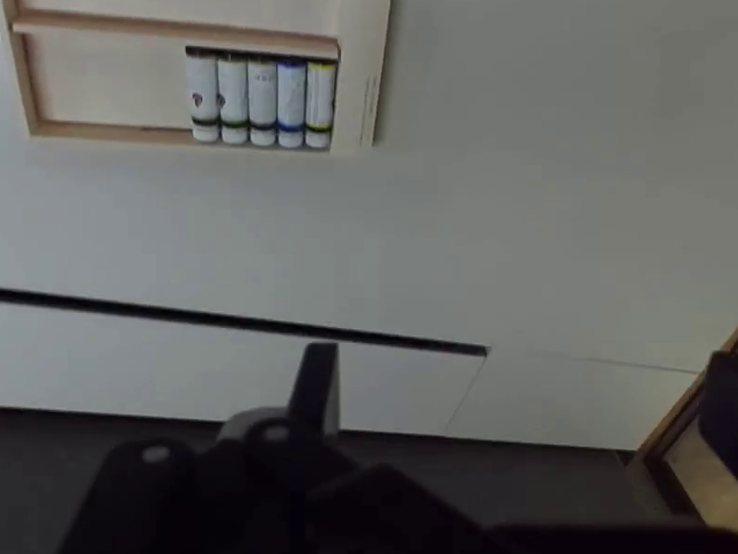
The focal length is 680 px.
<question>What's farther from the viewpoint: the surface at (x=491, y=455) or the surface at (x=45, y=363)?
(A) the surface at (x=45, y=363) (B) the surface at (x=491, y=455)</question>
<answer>(B)</answer>
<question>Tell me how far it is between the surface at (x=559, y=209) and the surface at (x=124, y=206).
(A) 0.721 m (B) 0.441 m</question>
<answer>(B)</answer>
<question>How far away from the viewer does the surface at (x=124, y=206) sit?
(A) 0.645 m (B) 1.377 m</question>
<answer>(A)</answer>
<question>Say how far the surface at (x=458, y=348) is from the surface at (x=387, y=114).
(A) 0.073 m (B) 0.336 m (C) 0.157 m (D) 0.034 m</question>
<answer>(B)</answer>
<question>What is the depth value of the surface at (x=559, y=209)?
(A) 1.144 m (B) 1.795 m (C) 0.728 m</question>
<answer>(C)</answer>
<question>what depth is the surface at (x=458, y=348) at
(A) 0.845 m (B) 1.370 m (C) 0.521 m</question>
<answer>(A)</answer>
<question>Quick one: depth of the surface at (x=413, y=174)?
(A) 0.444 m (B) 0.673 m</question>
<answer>(B)</answer>
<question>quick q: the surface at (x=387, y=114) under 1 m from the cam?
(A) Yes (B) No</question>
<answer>(A)</answer>
